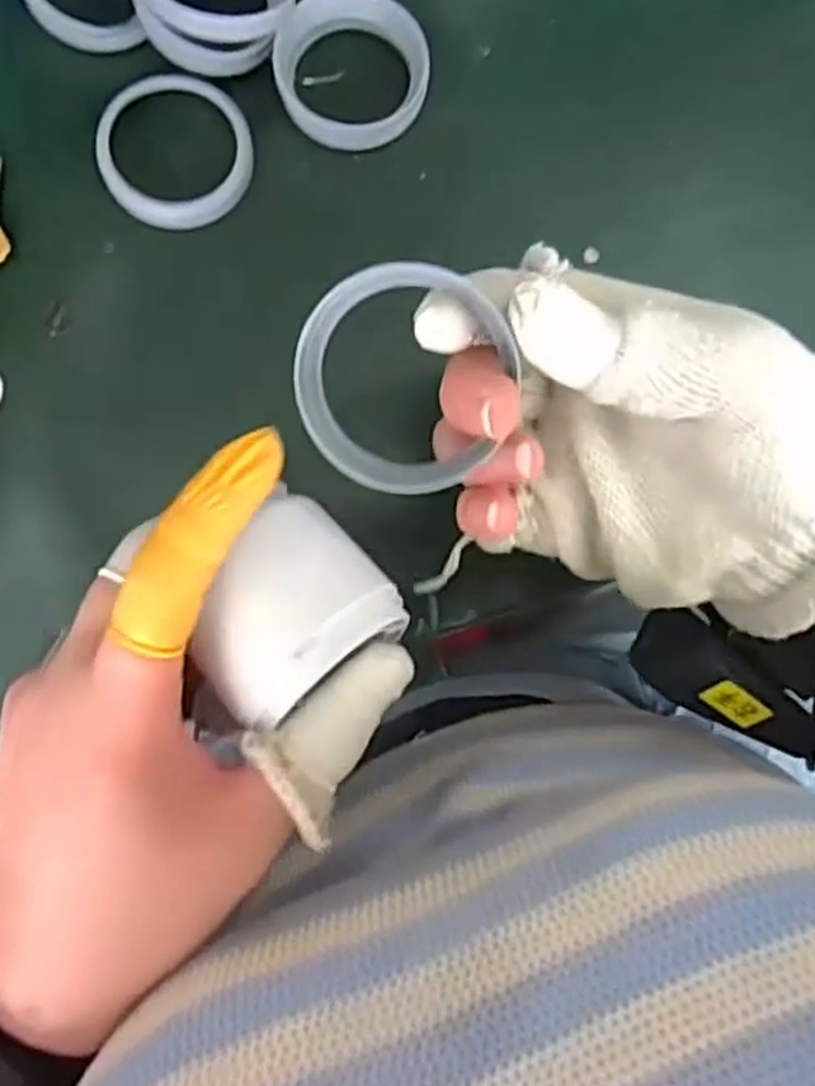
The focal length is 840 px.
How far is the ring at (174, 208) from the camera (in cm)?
32.6
